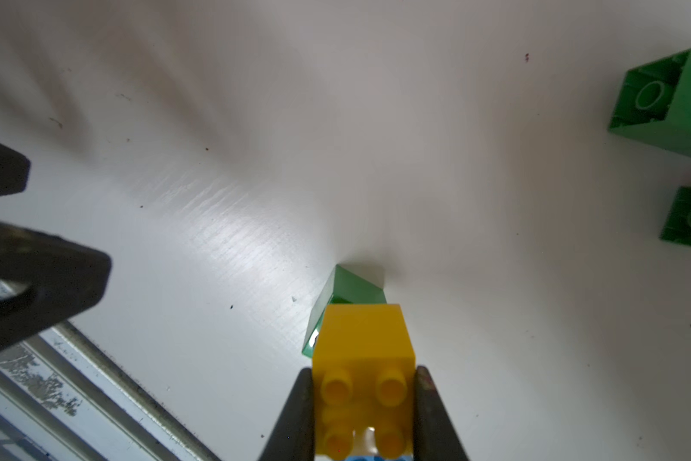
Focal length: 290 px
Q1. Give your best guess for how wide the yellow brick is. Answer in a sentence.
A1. The yellow brick is approximately 0.030 m in width.

